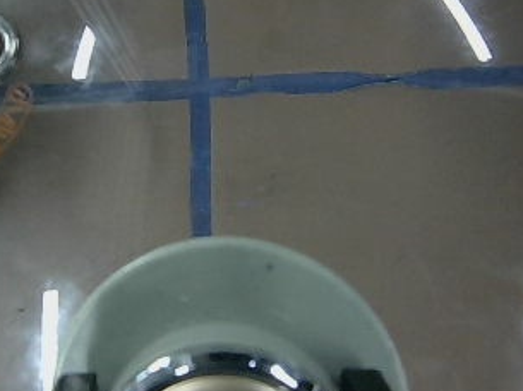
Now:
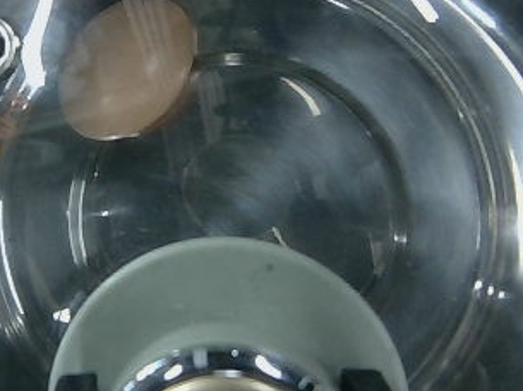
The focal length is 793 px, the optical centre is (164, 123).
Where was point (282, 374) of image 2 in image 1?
moved
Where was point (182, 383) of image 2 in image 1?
moved
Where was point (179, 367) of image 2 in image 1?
moved
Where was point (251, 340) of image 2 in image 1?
moved
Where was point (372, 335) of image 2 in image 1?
moved
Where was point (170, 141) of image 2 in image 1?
out of view
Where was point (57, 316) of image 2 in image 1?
out of view
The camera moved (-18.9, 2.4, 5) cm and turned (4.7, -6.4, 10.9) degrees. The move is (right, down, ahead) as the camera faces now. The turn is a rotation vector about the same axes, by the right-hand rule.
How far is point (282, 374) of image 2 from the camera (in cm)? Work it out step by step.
In image 1: it moved, so can't triangulate
Depth ≈ 13.6 cm
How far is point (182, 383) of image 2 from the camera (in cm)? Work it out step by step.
In image 1: it moved, so can't triangulate
Depth ≈ 13.6 cm
